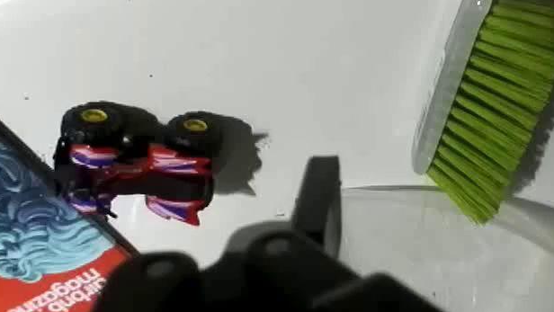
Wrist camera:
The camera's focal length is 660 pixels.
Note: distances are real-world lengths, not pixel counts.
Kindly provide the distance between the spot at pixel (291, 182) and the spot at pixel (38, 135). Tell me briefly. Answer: My estimate is 5.7 in.
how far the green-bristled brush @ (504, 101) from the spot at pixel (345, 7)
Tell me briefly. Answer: The distance is about 4.0 in.
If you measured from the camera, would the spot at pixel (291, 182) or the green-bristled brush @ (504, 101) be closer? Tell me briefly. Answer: Looks like the green-bristled brush @ (504, 101).
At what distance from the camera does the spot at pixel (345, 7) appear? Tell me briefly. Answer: The depth is 13.8 in.
